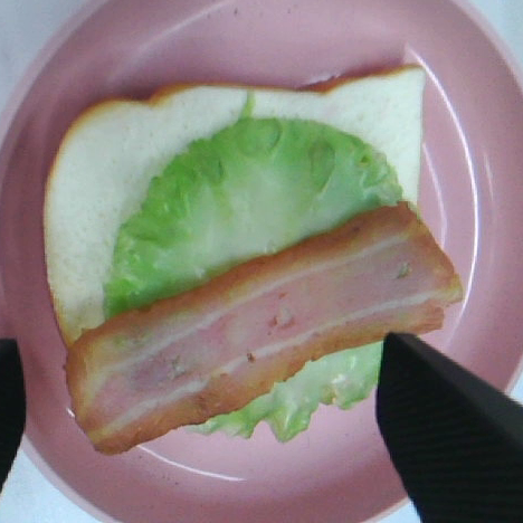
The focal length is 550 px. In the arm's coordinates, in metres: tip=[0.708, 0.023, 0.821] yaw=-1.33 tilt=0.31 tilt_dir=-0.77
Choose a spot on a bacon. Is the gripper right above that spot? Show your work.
Bacon: at (173, 363)
Going straight down, the gripper lands at: (149, 296)
Gap right in the image: about 0.006 m
Gap up in the image: about -0.021 m
Image right, in the arm's axes = (cos(yaw), sin(yaw)) = (cos(-1.33), sin(-1.33)) = (0.238, -0.971)
Image up, in the arm's axes = (-sin(yaw), cos(yaw)) = (0.971, 0.238)
Move = gap right * image right + gap up * image up = 0.006 * (0.238, -0.971) + (-0.021) * (0.971, 0.238) = (-0.019, -0.011) m
Target = tip + move = (0.708, 0.023) + (-0.019, -0.011) = (0.689, 0.012) m
Length of the move = sqrt((-0.019)^2 + (-0.011)^2) = 0.022 m
Lined up (within 0.02 m)? 0.022 >= 0.02, so no
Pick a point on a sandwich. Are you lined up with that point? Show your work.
Sandwich: at (240, 244)
Going straight down, the gripper lands at: (149, 296)
Gap right in the image: about 0.030 m
Gap up in the image: about 0.015 m
Image right, in the arm's axes = (cos(yaw), sin(yaw)) = (cos(-1.33), sin(-1.33)) = (0.238, -0.971)
Image up, in the arm's axes = (-sin(yaw), cos(yaw)) = (0.971, 0.238)
Move = gap right * image right + gap up * image up = 0.030 * (0.238, -0.971) + 0.015 * (0.971, 0.238) = (0.022, -0.026) m
Target = tip + move = (0.708, 0.023) + (0.022, -0.026) = (0.730, -0.003) m
Length of the move = sqrt(0.022^2 + (-0.026)^2) = 0.034 m
Lined up (within 0.02 m)? 0.034 >= 0.02, so no
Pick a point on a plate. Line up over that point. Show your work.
Plate: at (136, 41)
Going straight down, the gripper lands at: (149, 296)
Gap right in the image: about -0.001 m
Gap up in the image: about 0.079 m
Image right, in the arm's axes = (cos(yaw), sin(yaw)) = (cos(-1.33), sin(-1.33)) = (0.238, -0.971)
Image up, in the arm's axes = (-sin(yaw), cos(yaw)) = (0.971, 0.238)
Move = gap right * image right + gap up * image up = -0.001 * (0.238, -0.971) + 0.079 * (0.971, 0.238) = (0.076, 0.020) m
Target = tip + move = (0.708, 0.023) + (0.076, 0.020) = (0.784, 0.043) m
Length of the move = sqrt(0.076^2 + 0.020^2) = 0.079 m
Lined up before the move (within 0.02 m)? 0.079 >= 0.02, so no
